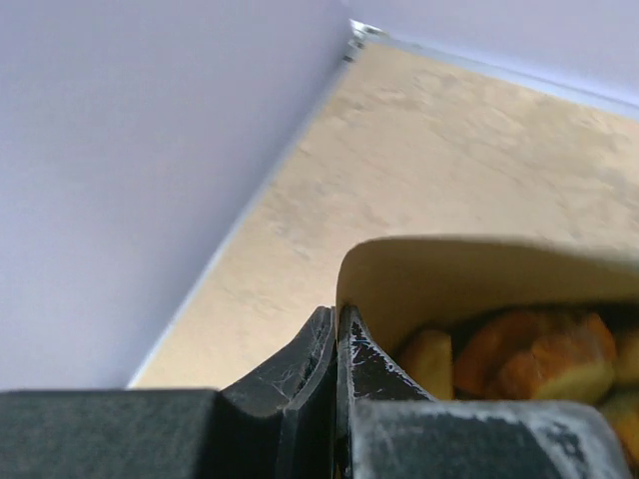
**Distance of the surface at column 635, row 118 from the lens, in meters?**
Around 0.465 meters

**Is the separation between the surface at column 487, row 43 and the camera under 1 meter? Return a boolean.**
True

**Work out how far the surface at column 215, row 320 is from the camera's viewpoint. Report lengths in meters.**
Around 0.572 meters

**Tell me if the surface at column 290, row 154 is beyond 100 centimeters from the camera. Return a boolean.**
False

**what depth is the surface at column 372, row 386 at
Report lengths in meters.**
Around 0.078 meters

